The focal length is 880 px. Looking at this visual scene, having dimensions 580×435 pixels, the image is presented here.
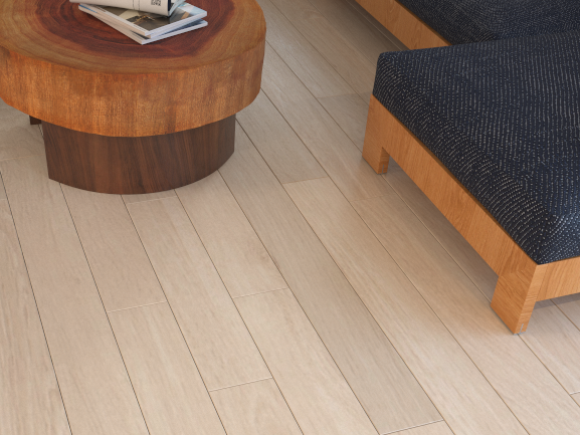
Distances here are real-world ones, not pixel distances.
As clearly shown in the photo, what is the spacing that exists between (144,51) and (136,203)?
1.53 feet

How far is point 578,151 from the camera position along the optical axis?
7.97 feet

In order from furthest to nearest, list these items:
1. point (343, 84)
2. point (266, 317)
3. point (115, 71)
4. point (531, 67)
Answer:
point (343, 84), point (531, 67), point (115, 71), point (266, 317)

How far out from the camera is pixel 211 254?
264cm

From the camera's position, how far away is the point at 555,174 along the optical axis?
2346mm

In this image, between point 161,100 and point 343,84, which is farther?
point 343,84

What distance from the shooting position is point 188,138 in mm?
2858

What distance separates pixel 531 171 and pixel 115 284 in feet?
3.85

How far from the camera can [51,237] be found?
2.66 m

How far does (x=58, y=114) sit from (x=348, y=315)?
1.07 meters

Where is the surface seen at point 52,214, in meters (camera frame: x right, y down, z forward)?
(-0.75, -0.01, 2.76)

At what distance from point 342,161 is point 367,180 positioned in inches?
5.7

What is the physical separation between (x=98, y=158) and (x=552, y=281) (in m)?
1.42

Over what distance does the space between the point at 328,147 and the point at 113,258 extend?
984mm

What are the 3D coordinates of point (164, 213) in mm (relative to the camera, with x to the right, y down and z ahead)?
(-400, -12, 2810)

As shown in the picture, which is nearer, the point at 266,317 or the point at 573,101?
the point at 266,317

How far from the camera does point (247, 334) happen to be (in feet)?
7.72

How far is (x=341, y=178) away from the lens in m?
3.05

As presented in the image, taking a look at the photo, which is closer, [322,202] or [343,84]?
[322,202]

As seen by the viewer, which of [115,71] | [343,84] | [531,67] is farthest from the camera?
[343,84]

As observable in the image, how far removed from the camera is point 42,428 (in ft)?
6.61

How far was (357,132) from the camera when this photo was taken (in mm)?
3332

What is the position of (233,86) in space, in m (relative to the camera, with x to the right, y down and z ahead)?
(-0.18, -0.39, 2.79)
